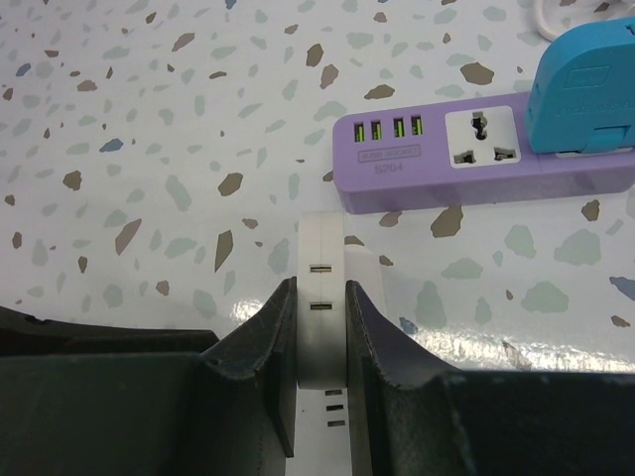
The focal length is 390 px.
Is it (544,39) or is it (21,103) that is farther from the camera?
(21,103)

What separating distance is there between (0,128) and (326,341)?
0.37m

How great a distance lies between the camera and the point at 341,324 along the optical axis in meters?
0.10

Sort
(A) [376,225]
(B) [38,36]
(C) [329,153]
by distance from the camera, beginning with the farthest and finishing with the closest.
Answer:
(B) [38,36] → (C) [329,153] → (A) [376,225]

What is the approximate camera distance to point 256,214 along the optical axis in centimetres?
24.7

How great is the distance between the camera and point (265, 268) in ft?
0.77

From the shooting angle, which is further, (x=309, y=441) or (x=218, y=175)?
(x=218, y=175)

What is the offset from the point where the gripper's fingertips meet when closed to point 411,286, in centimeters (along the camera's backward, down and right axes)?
(-6.3, 0.5, 4.8)

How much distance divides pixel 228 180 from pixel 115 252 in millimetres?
90

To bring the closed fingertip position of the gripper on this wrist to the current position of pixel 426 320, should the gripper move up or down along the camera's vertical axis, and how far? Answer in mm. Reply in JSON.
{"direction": "down", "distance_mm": 23}

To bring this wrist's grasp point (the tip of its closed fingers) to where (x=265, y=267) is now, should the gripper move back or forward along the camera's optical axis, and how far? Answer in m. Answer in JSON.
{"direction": "forward", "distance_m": 0.085}

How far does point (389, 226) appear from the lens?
0.741 ft

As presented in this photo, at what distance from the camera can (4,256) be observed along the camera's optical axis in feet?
0.92

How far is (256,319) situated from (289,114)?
0.20 meters

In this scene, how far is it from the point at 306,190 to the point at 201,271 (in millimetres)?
82

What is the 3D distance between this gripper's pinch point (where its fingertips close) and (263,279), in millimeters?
90

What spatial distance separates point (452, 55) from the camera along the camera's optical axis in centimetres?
25.4

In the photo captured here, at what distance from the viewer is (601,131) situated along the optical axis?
170 millimetres

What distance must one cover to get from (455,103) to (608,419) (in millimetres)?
203

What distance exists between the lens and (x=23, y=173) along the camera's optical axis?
30.3 centimetres

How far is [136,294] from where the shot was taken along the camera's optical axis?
247 mm

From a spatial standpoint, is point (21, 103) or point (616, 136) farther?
point (21, 103)

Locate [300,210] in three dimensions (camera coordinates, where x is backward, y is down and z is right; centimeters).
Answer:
(-24.1, -2.1, -1.6)

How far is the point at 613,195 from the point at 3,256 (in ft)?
1.30

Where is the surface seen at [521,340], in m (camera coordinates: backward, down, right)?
(-0.193, 0.048, 0.098)

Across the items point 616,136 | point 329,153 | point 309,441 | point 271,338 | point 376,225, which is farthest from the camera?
point 329,153

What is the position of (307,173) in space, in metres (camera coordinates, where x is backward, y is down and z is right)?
(-0.249, -0.045, -0.012)
